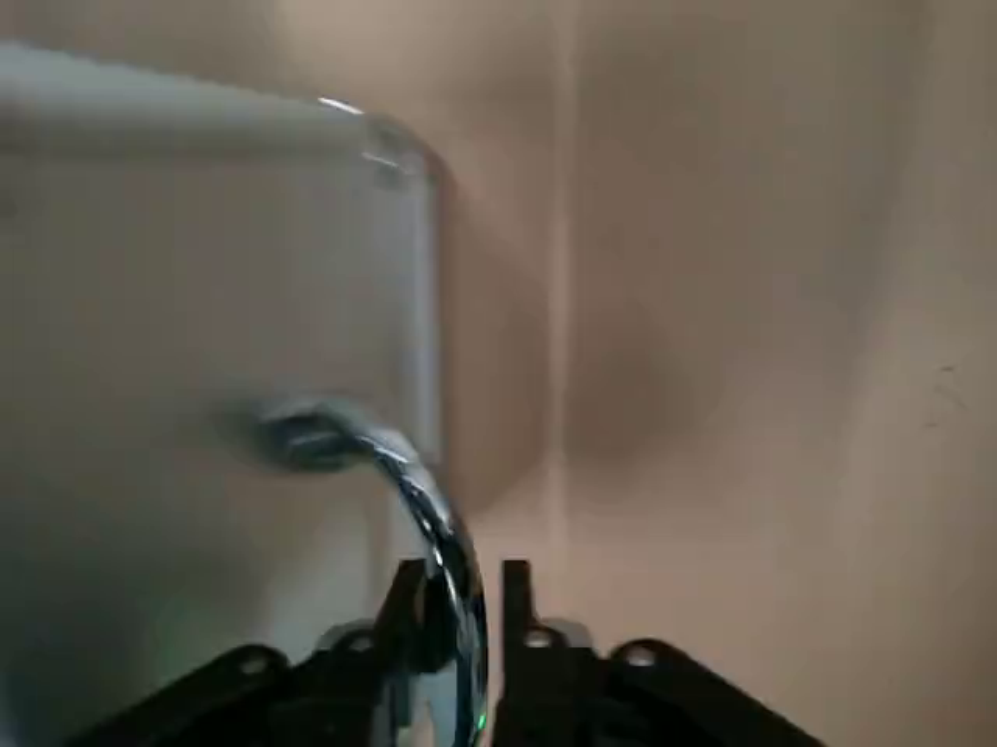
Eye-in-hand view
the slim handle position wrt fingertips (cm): 6.8 to the left; 2.0 up; 9.3 forward
